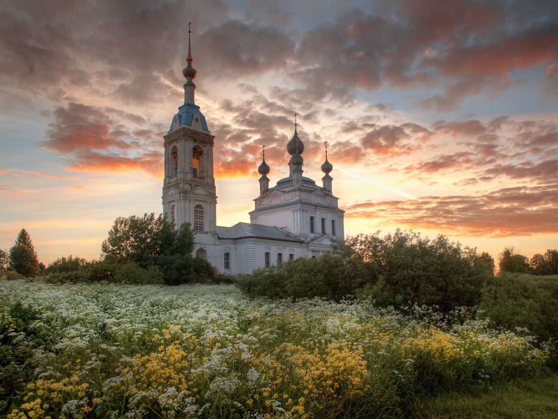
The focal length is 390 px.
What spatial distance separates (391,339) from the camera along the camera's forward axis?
27.7 feet

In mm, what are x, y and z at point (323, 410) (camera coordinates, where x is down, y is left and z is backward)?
(2867, -628, -5531)

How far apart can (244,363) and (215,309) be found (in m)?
3.80

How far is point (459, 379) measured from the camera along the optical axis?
8057 millimetres

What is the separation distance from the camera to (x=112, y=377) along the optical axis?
5428 millimetres

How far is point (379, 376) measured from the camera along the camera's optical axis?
644cm

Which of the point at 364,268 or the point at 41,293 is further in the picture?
the point at 364,268

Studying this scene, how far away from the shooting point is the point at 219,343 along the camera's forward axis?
651 cm

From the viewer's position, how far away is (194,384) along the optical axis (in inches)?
213

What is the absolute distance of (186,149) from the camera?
131ft

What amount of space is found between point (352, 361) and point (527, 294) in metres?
13.8

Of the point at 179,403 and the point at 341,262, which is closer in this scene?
the point at 179,403

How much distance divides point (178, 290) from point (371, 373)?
14.6 meters

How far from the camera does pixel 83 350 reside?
630 cm

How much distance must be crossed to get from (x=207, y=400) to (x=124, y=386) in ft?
3.51

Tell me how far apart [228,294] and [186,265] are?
39.8ft

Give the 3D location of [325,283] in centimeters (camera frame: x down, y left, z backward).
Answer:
(337, -211, -1755)

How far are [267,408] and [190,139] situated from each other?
37610 mm

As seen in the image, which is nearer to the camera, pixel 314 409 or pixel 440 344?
pixel 314 409

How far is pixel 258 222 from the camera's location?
60959 millimetres

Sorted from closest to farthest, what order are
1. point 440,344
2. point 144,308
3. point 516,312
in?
point 440,344 → point 144,308 → point 516,312

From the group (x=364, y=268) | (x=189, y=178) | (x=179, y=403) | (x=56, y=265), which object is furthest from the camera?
(x=189, y=178)

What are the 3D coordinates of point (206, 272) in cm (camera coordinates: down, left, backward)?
(548, 625, -3359)
